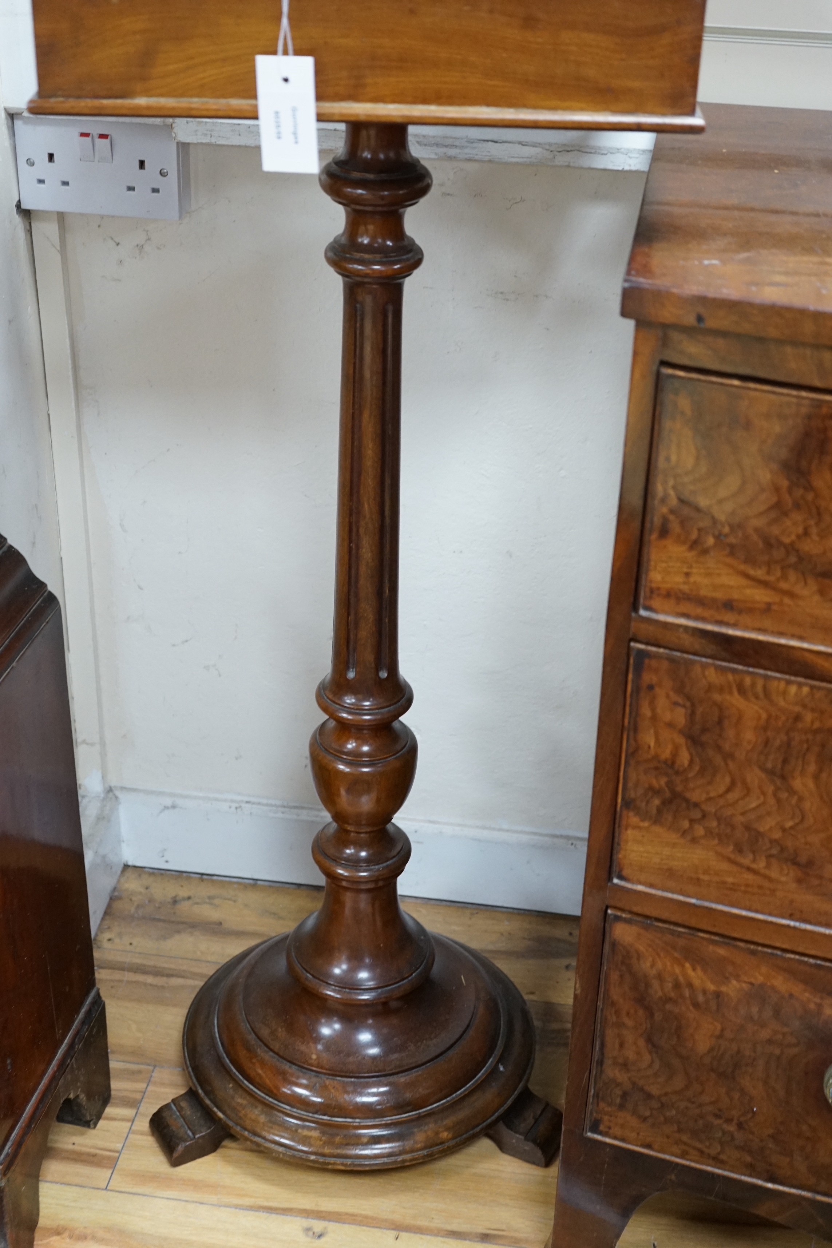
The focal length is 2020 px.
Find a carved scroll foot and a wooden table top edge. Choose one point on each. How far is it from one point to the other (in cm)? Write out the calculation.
Carved scroll foot: at (186, 1129), depth ≈ 168.4 cm
Wooden table top edge: at (371, 111), depth ≈ 126.3 cm
Difference across the image ≈ 76.1 cm
Depth difference = 168.4 − 126.3 = 42.1 cm
Distance = √(difference across the image² + depth difference²) = √(76.1² + 42.1²) = 87.0 cm
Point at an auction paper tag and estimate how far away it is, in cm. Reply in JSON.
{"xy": [287, 114], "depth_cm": 126.2}
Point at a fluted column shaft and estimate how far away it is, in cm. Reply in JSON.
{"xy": [364, 598], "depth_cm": 155.9}
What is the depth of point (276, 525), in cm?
182.0
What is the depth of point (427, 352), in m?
1.730
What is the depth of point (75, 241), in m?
1.728
